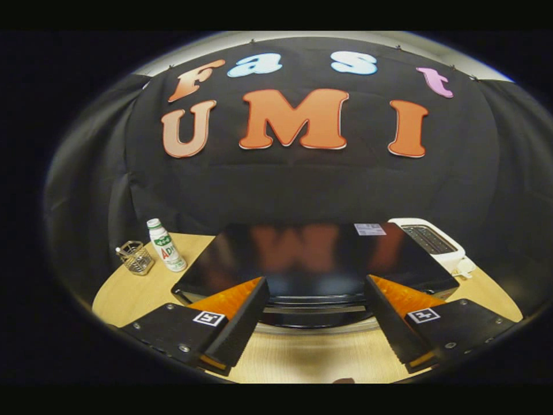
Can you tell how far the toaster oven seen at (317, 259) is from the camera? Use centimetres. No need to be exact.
It's about 24 centimetres away.
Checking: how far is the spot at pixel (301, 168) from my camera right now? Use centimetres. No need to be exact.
It's roughly 65 centimetres from the lens.
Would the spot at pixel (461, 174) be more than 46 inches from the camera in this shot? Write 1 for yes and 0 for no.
0
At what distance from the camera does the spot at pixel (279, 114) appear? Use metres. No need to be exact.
Depth: 0.58 metres.
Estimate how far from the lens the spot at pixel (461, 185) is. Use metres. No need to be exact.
That's 0.50 metres.
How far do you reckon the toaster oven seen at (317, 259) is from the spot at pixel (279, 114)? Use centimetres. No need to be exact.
56 centimetres or so.
